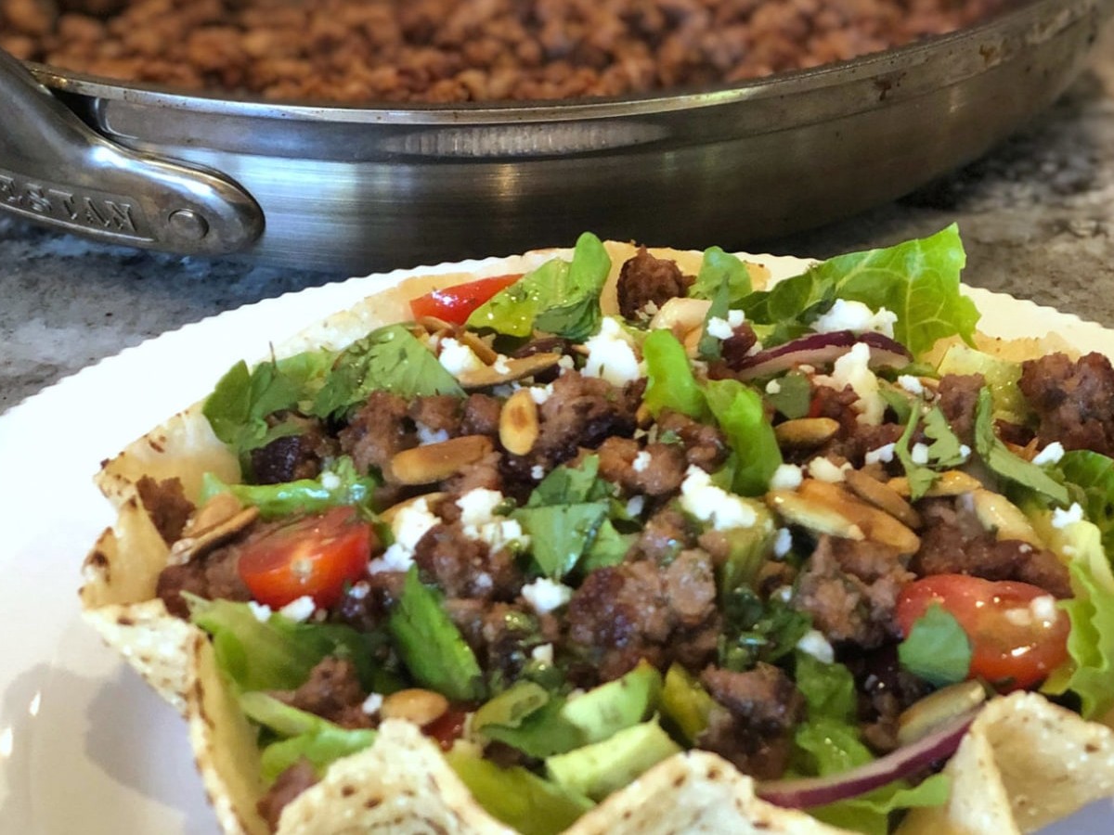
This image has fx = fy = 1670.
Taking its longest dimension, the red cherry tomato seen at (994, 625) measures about 24 mm.
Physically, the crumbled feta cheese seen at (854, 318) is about 13 mm in length.
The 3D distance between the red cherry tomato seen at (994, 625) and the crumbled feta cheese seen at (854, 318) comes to 67 mm.
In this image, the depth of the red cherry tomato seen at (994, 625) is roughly 226 mm.
